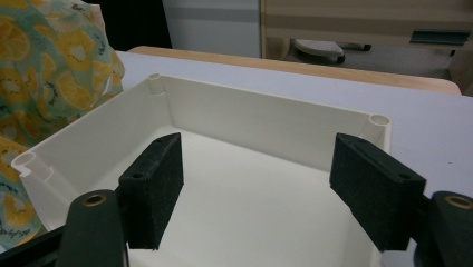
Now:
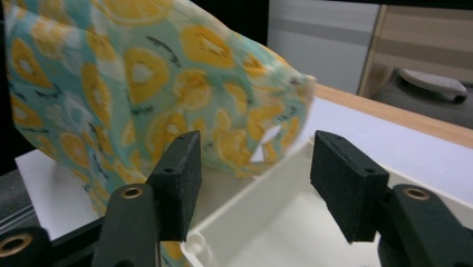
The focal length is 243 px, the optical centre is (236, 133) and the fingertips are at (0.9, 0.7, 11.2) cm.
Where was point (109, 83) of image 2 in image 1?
out of view
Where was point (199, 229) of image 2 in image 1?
[32, 149]
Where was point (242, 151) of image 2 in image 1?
[78, 89]
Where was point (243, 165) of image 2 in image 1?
[88, 103]
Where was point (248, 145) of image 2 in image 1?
[76, 78]
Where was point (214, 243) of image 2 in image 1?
[60, 165]
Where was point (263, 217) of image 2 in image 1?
[121, 146]
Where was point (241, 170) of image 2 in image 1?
[86, 109]
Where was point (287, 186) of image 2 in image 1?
[140, 118]
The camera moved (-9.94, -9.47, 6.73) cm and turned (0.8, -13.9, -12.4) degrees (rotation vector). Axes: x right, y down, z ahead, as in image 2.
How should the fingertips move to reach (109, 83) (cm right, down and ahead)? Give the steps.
In image 1: out of view, so can't triangulate
Depth by eye ≈ 18.1 cm
Right of the camera = (x - centre x) · depth / focal length = (109 - 236) · 18.1 / 243 = -9.5 cm
Down from the camera = (y - centre y) · depth / focal length = (83 - 133) · 18.1 / 243 = -3.7 cm
Offset = (right, down, depth) - fingertips = (-9.5, -3.7, 18.1) - (0.9, 0.7, 11.2) = (-10.4, -4.4, 6.9) cm
Would the fingertips close on that exact spot? no
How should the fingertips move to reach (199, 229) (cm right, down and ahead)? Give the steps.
In image 1: (32, 149)
Lens distortion: small
Without the rotation = (32, 149) rotated by (-0.8, 13.9, 12.4) degrees = (117, 118)
Parallax in y = 118 - 229 = -111 px
Pixels from centre = 118 - 133 = -15 px
Depth = (focal length · move down - pixels from centre · move ahead) / parallax = (243 · (-9.47) - (-15) · 6.73) / (-111) = (-2301.21 - (-100.95)) / (-111) = -2200.26 / (-111) = 19.8 cm
Right of the camera = (x - centre x) · depth / focal length = (199 - 236) · 19.8 / 243 = -3.0 cm
Down from the camera = (y - centre y) · depth / focal length = (229 - 133) · 19.8 / 243 = 7.8 cm
Offset = (right, down, depth) - fingertips = (-3.0, 7.8, 19.8) - (0.9, 0.7, 11.2) = (-3.9, 7.1, 8.6) cm
Would the fingertips close on that exact spot? no
